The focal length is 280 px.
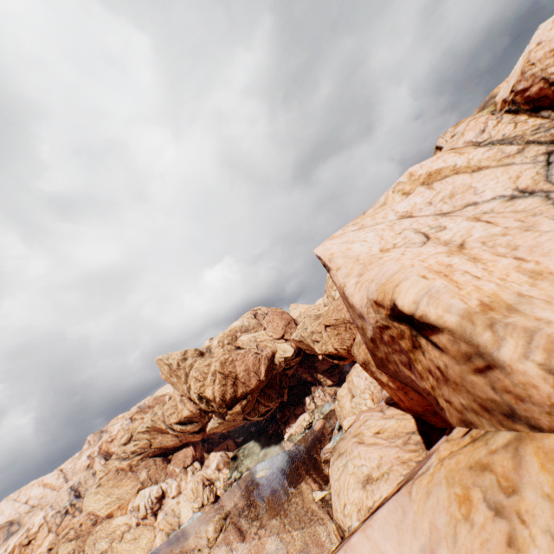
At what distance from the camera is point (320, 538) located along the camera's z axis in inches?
1564

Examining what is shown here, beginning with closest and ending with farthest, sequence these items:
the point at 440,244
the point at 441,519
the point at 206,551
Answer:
the point at 441,519 < the point at 440,244 < the point at 206,551

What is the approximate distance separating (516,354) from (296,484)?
68767mm

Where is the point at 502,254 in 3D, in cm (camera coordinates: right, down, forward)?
(721, -71, 886)

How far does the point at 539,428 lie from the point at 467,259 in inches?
209

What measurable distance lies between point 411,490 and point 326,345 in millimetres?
64652

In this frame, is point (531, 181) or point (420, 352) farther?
point (531, 181)

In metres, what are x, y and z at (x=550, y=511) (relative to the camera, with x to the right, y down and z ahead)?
(4.14, 3.55, 4.20)

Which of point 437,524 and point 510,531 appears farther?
point 437,524

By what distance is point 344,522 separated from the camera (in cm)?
1747

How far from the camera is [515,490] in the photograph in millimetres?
4801

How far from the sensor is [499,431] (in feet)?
20.4

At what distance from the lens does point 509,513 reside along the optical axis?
15.0ft

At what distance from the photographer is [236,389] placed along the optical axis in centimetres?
7612

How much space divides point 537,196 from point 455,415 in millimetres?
9985

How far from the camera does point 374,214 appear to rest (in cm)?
1639

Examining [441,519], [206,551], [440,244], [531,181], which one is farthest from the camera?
[206,551]

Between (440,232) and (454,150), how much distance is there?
769cm

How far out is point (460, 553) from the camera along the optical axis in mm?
4828

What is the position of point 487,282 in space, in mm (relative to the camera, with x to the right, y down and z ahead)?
(5633, 150, 7402)

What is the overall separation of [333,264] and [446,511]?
27.6ft

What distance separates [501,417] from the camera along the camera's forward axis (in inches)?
237

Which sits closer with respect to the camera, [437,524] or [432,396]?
[437,524]
